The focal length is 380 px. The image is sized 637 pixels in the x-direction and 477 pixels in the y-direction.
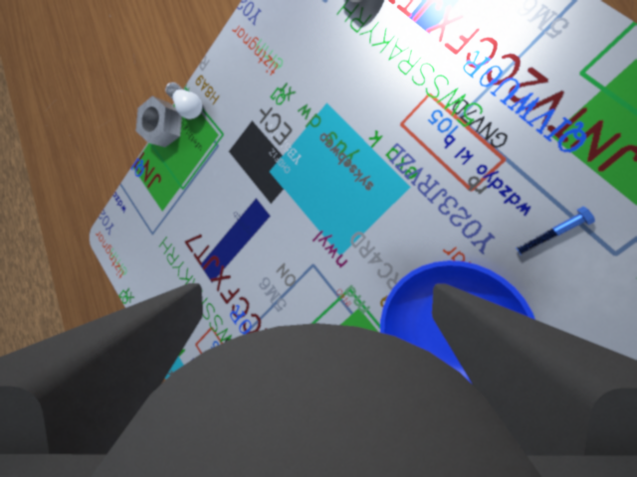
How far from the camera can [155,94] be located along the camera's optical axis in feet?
1.272

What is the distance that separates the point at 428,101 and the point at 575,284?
0.491ft

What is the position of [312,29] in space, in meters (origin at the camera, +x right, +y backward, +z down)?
(-0.005, -0.304, -0.169)

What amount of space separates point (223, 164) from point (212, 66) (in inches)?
3.72

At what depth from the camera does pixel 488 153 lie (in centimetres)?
24.4

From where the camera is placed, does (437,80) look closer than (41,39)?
Yes

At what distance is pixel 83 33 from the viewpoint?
44.4 centimetres

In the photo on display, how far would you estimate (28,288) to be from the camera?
1.875m

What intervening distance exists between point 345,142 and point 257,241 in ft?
0.372

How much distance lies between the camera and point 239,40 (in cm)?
33.7

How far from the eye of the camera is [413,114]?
26.6 centimetres

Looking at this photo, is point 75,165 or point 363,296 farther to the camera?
point 75,165

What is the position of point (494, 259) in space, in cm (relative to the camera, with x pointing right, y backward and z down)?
(11.3, -24.2, 1.4)

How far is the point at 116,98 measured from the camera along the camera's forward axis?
16.37 inches

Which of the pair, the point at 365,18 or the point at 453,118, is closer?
the point at 453,118

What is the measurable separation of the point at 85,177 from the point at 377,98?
35.9cm

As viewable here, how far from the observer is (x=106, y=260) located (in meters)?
0.421

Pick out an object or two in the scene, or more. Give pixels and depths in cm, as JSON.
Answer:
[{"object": "bolt", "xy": [559, 229], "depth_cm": 22.0}, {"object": "bulb", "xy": [184, 100], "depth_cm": 33.7}, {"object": "nut", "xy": [165, 125], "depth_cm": 35.3}]
